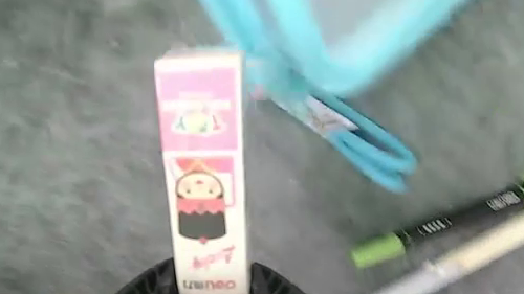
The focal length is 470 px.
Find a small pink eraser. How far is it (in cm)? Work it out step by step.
Location: (199, 81)
Opposite edges: (167, 187), (244, 185)
Span in the image = √((244 - 167)² + (187 - 185)²) = 77 px
Real span ≈ 1.8 cm
Depth = focal length · real span / span in the image = 470 · 1.8 / 77 = 11.0 cm
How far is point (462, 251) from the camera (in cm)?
25.5
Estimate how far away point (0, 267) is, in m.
0.234
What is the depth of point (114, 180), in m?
0.230
